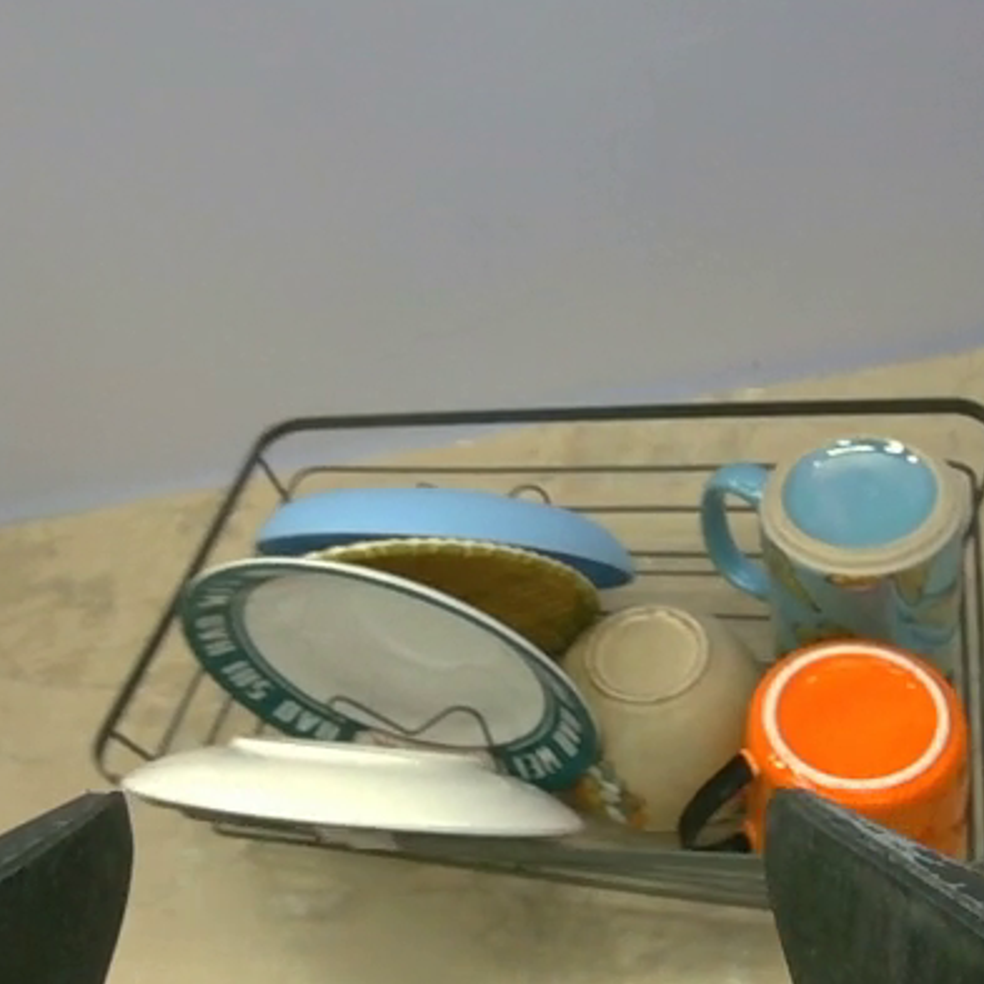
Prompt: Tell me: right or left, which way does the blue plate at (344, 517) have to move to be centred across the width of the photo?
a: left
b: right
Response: b

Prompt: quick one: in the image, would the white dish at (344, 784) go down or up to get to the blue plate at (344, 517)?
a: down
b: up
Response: b

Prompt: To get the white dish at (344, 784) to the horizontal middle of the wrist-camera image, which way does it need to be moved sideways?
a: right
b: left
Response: a

